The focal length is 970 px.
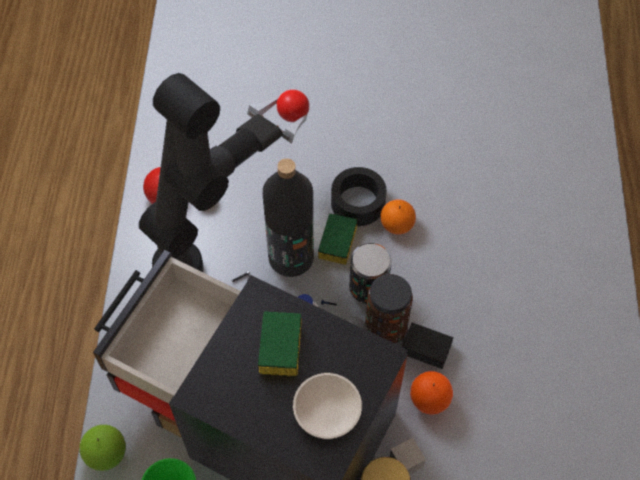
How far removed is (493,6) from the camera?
2.195 m

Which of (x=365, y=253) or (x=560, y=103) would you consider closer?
(x=365, y=253)

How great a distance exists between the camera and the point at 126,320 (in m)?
1.539

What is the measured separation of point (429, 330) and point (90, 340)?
1072 mm

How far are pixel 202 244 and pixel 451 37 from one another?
2.427 feet

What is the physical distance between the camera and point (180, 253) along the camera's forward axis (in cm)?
173.5

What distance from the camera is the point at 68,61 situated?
294.2cm

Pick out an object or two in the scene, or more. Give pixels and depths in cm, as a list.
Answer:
- bowl [327,405]: 143.8 cm
- block [409,455]: 163.4 cm

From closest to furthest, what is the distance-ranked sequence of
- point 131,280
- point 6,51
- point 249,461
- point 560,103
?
point 249,461
point 131,280
point 560,103
point 6,51

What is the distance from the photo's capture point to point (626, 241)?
6.203ft

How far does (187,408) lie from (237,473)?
0.210 meters

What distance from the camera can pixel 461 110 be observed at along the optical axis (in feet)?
6.722

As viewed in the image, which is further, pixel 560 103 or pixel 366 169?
pixel 560 103

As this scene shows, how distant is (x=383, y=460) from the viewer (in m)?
1.561

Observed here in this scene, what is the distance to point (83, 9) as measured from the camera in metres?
3.047

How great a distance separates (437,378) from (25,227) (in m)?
1.427

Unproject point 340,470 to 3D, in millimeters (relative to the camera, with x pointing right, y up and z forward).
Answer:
(29, -331, 1393)

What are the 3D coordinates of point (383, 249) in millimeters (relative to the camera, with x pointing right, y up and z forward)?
(115, -17, 1755)
